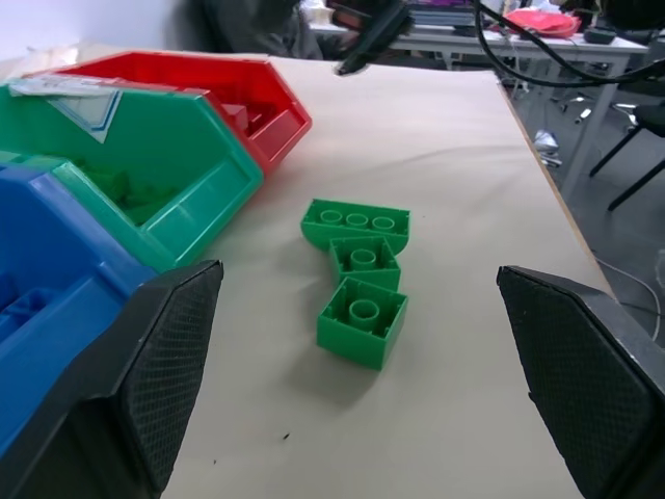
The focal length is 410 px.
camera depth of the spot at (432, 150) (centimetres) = 38.8
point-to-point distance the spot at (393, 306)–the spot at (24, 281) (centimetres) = 16.6
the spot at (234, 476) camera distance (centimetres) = 14.1
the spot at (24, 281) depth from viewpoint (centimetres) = 17.9
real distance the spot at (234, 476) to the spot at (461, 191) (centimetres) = 25.7
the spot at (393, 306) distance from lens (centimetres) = 18.9
